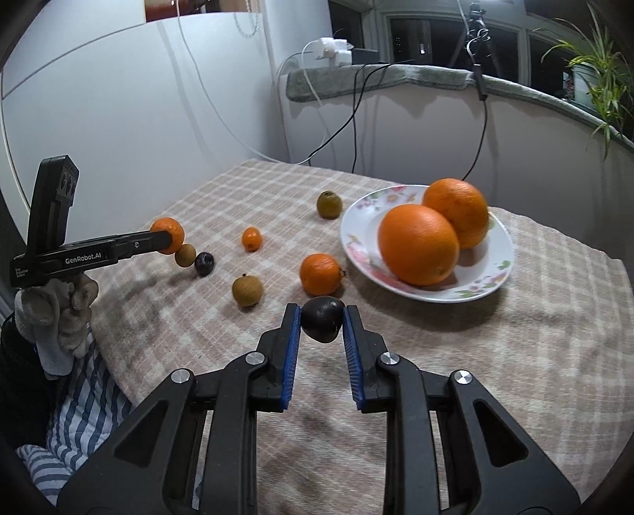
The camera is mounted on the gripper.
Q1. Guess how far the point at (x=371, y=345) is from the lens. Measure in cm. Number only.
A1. 9.0

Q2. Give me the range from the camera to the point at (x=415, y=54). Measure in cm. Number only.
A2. 84.6

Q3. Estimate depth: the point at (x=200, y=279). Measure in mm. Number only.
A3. 246

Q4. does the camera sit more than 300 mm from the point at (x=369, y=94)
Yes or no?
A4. yes

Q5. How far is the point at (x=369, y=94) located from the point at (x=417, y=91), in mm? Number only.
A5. 105

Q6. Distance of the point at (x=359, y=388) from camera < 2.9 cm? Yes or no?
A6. no

